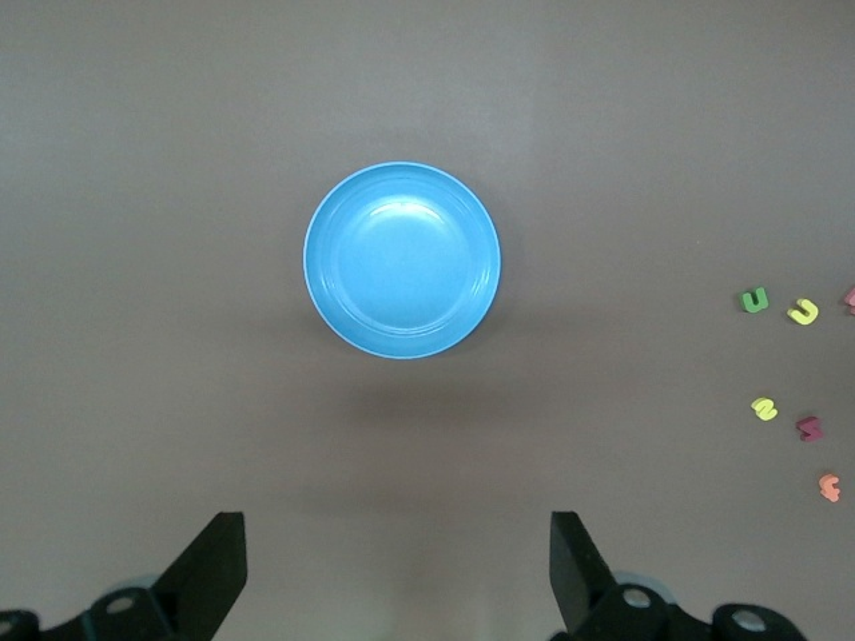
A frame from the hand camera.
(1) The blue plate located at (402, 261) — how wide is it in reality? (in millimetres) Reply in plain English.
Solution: The blue plate located at (402, 261) is approximately 198mm in width.
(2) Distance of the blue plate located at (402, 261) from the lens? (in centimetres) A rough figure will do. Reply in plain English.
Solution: From where the picture was taken, the blue plate located at (402, 261) is about 54cm away.
